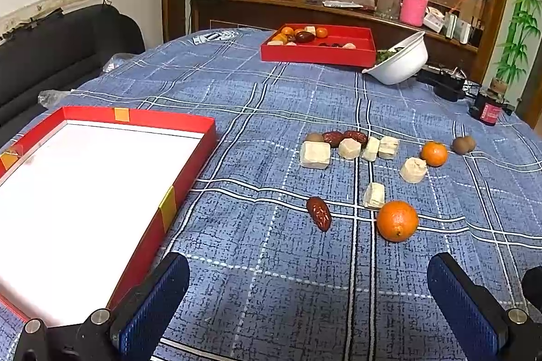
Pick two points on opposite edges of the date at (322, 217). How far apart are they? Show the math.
True span: about 3.1 cm
Edges: (311, 197), (329, 229)
Span in the image = sqrt((329 - 311)^2 + (229 - 197)^2) = 37 px
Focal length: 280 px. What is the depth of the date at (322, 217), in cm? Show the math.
Depth = focal length * true span / span in the image = 280 * 3.1 / 37 = 23.5 cm
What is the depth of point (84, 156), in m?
0.25
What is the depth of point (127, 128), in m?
0.30
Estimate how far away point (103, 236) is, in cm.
18.5
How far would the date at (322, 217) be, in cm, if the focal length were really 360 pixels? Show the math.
Depth = focal length * true span / span in the image = 360 * 3.1 / 37 = 30.2 cm
